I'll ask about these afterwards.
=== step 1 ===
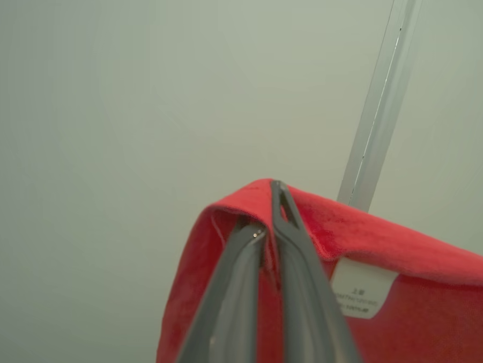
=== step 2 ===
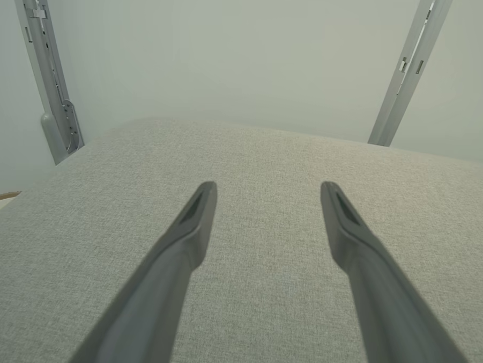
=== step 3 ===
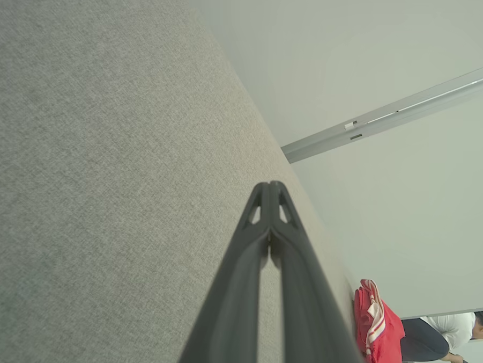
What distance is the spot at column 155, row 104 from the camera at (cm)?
23.7 centimetres
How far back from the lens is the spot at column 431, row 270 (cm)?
102.7 centimetres
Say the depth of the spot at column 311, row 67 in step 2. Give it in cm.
70.2 centimetres
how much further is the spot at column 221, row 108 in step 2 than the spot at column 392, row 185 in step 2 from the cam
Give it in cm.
44.3 centimetres
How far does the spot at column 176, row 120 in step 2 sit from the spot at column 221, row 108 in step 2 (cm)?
30.8 centimetres
